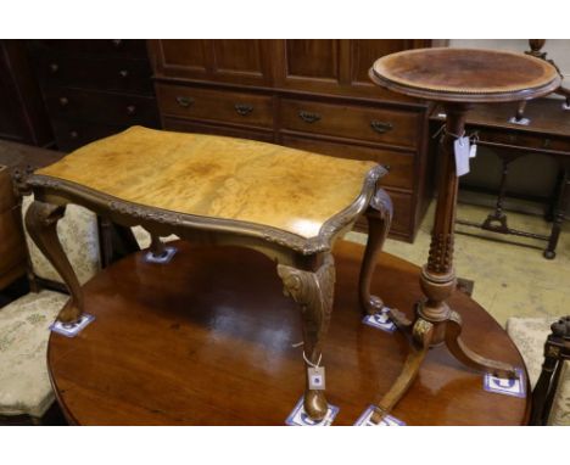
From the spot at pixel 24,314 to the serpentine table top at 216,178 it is 0.8 metres.
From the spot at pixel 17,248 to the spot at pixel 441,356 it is 1.3 metres.
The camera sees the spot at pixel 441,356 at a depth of 1.8 metres.
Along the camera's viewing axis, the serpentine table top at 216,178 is 1.8 metres out.
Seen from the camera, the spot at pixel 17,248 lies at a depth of 2.3 metres.
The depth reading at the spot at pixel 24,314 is 2.2 metres.
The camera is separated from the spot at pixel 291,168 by 1.8 metres.
